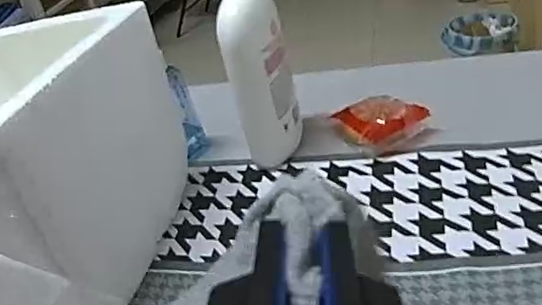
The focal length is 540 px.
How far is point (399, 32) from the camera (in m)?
2.564
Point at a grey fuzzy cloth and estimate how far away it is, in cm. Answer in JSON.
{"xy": [301, 201], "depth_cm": 13.1}
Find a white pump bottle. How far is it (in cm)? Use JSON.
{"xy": [252, 71], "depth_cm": 40.6}
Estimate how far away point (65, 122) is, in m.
0.285
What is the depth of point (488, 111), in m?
0.457
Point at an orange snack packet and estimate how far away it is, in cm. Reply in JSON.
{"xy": [378, 119], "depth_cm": 43.7}
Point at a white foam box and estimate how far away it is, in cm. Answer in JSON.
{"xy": [40, 133], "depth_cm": 26.3}
